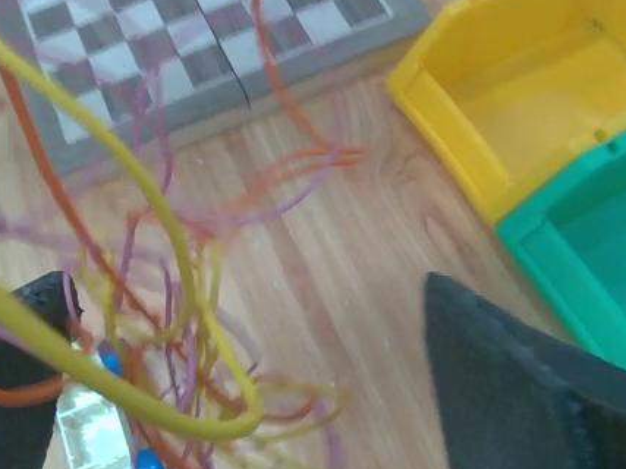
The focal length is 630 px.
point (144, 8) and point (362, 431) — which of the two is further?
point (144, 8)

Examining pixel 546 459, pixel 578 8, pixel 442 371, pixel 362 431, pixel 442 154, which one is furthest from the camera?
pixel 578 8

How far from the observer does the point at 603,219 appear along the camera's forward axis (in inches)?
15.95

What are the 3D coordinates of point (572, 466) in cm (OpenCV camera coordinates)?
(3.1, 2.8, 7.8)

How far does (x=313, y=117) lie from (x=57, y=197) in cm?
18.0

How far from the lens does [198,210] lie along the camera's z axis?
41.1cm

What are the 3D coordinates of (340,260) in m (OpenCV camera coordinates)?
(0.017, 0.016, 0.397)

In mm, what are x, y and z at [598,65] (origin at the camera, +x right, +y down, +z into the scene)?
(202, -120, 455)

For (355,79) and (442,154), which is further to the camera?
(355,79)

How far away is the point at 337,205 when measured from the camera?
412mm

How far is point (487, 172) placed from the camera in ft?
1.228

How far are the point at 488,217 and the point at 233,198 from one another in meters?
0.160

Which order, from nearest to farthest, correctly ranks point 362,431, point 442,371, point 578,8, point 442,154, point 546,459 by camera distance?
point 546,459
point 442,371
point 362,431
point 442,154
point 578,8

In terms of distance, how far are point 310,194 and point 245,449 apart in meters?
0.164

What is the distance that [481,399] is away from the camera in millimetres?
109

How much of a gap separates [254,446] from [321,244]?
0.128 metres

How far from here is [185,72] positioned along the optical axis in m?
0.426

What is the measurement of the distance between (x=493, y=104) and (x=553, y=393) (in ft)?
1.271

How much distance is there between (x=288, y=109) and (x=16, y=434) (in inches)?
13.96

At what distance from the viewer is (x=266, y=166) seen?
42.5 cm

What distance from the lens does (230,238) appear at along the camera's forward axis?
0.403 meters

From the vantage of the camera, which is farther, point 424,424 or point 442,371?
point 424,424

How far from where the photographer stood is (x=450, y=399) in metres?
0.128
